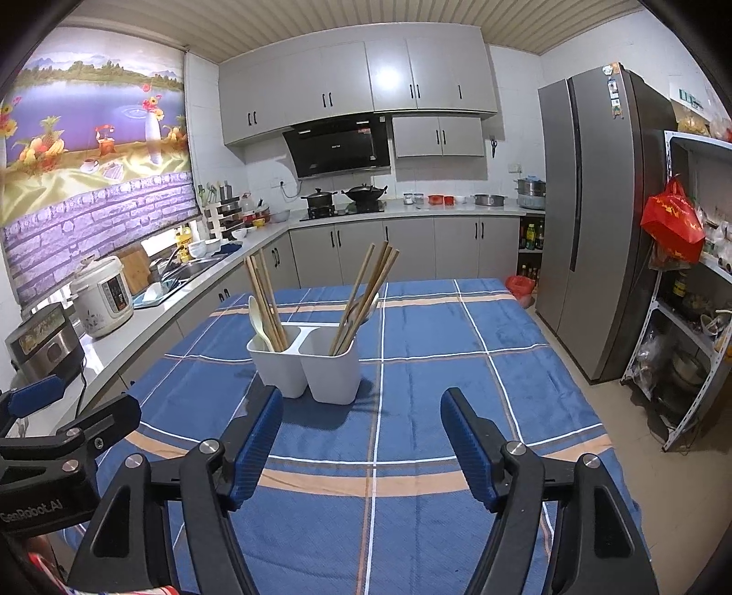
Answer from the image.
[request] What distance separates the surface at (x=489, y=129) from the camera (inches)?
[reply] approximately 83.2 inches
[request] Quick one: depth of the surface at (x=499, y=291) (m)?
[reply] approximately 0.652 meters
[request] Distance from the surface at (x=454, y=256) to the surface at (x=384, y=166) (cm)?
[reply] approximately 109.8 centimeters
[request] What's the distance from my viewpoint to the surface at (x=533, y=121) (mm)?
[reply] approximately 1975 millimeters
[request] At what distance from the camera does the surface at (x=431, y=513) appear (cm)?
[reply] approximately 23.4 centimeters
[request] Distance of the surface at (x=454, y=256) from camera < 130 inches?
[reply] yes
